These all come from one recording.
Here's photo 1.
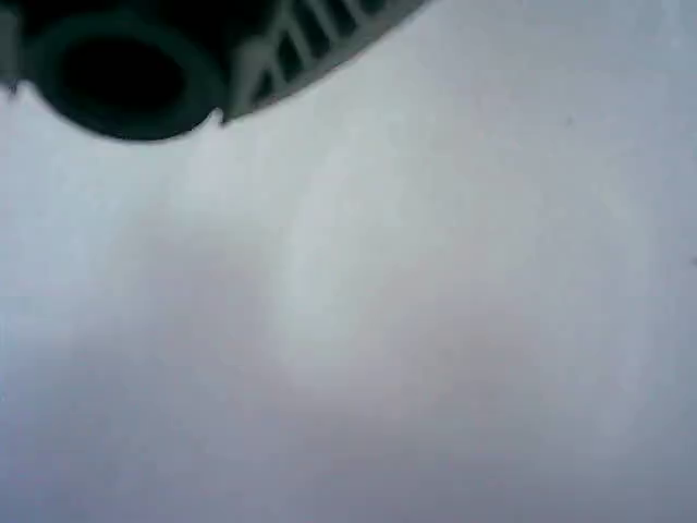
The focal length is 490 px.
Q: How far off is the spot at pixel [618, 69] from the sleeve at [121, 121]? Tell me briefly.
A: About 140mm apart.
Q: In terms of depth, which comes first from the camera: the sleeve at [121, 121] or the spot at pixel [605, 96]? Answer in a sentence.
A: The sleeve at [121, 121] sits closer.
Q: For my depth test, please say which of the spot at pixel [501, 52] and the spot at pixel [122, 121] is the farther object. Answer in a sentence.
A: The spot at pixel [501, 52] is more distant.
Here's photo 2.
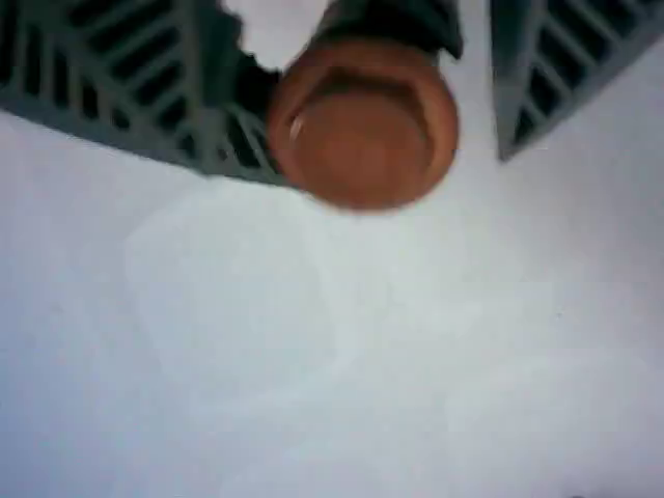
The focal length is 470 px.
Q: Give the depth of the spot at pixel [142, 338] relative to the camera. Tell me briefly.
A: Roughly 201mm from the viewpoint.
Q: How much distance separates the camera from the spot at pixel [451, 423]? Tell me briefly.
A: 235mm from the camera.
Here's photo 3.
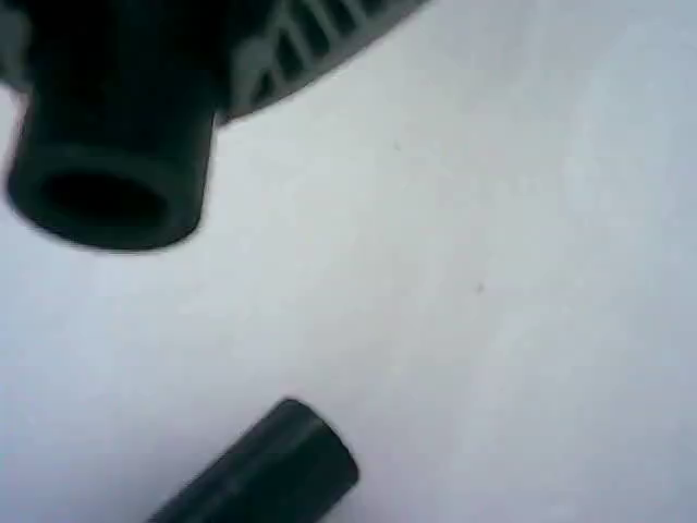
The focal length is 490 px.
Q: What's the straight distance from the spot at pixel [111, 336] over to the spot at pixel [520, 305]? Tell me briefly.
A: Looks like 183mm.
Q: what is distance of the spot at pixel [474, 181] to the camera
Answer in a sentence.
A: The camera is 204mm from the spot at pixel [474, 181].
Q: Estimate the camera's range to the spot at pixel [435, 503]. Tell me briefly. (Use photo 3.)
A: Depth: 246mm.
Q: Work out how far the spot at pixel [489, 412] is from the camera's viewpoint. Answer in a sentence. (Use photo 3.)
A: It's 232mm away.
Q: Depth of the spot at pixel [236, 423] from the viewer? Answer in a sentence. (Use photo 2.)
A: Its depth is about 208mm.
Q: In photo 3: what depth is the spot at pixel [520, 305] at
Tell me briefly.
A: Close to 218mm.
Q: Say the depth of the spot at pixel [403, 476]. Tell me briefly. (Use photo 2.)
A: Close to 226mm.
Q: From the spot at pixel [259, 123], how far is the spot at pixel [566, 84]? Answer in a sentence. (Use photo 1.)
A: My estimate is 96mm.
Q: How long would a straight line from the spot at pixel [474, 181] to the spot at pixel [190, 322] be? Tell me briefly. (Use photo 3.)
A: Around 138mm, point to point.
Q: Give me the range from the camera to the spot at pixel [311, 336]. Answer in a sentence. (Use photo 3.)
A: The depth is 223mm.
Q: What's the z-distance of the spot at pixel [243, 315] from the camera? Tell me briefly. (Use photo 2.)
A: Looks like 212mm.
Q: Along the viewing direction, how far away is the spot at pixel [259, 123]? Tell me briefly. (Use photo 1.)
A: Looks like 161mm.
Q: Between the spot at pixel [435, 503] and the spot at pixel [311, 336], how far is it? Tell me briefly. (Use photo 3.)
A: ~108mm
